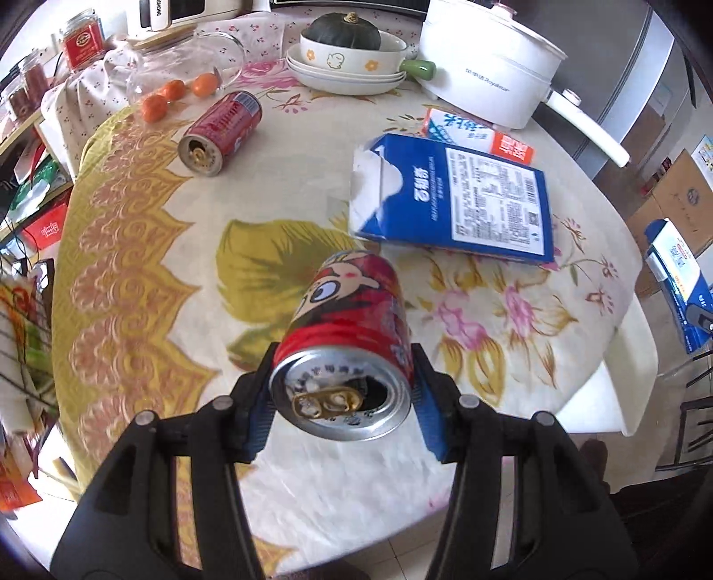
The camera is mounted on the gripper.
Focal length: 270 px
[request] Which has the larger depth value, the flowered table at pixel [268, 250] or the red cartoon can at pixel [352, 343]?
[a] the red cartoon can
[b] the flowered table
[reply] [b]
[request] How far apart are the flowered table at pixel [268, 250] and the spot at [232, 322] in real space, point to point?
[a] 5.8 centimetres
[b] 1.9 centimetres
[c] 10.0 centimetres
[d] 3.3 centimetres
[reply] [a]
[request] Measure the straight-line distance from the red cartoon can at pixel [352, 343] to the spot at [438, 129].
[a] 24.4 centimetres
[b] 47.9 centimetres
[c] 34.2 centimetres
[reply] [a]
[request] Using depth, how far is the spot at [144, 374] from the blue carton at pixel [455, 196]?
[a] 16.6 centimetres
[b] 25.0 centimetres
[reply] [b]
[request] Which sits in front relative to the camera, the spot at [144, 374] or the spot at [298, 215]?
[a] the spot at [144, 374]
[b] the spot at [298, 215]
[reply] [a]
[request] What distance is the spot at [510, 232] from the camera at?
[a] 12.9 centimetres
[b] 18.4 centimetres
[c] 9.0 centimetres
[reply] [b]
